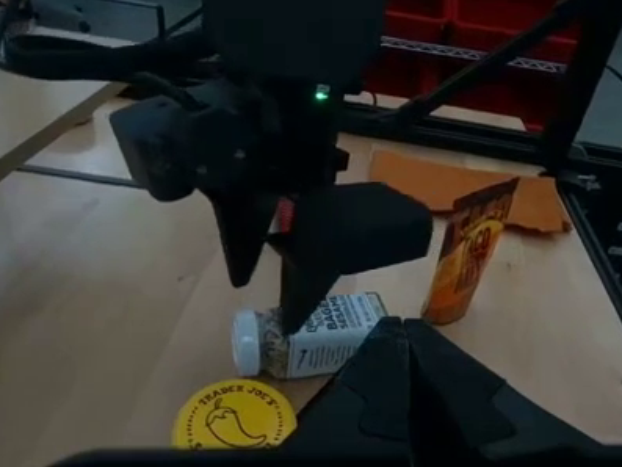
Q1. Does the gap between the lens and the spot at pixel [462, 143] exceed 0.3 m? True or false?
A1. true

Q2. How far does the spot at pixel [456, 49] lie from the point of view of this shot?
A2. 1.901 m

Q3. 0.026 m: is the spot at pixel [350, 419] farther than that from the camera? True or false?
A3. true

